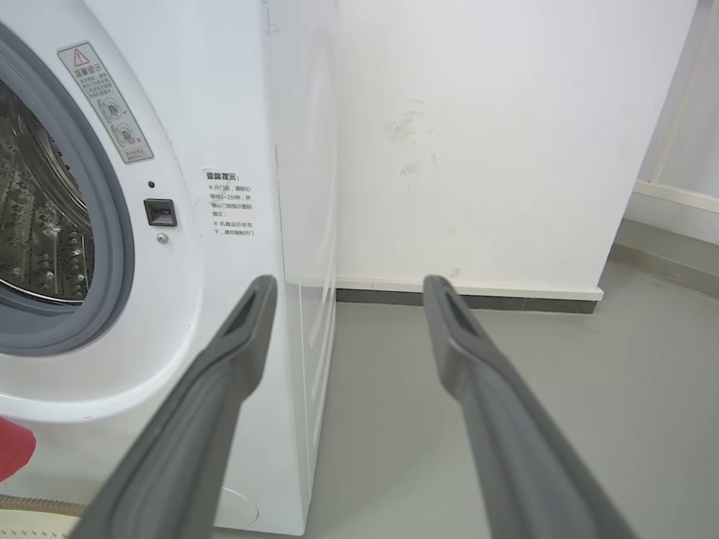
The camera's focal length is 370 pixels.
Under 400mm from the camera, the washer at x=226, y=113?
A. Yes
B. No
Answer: A
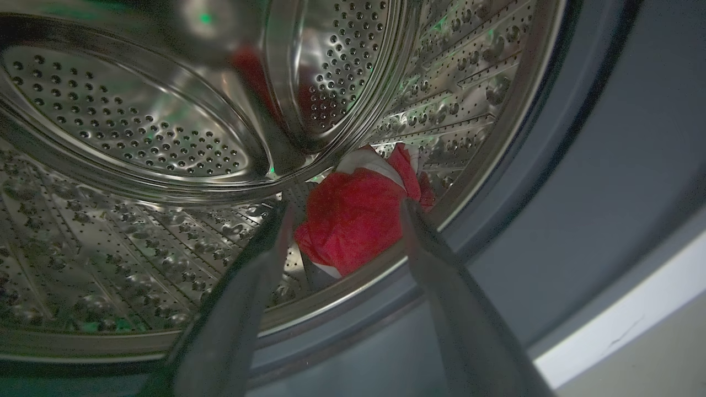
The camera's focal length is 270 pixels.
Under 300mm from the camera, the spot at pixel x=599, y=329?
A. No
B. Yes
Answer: B
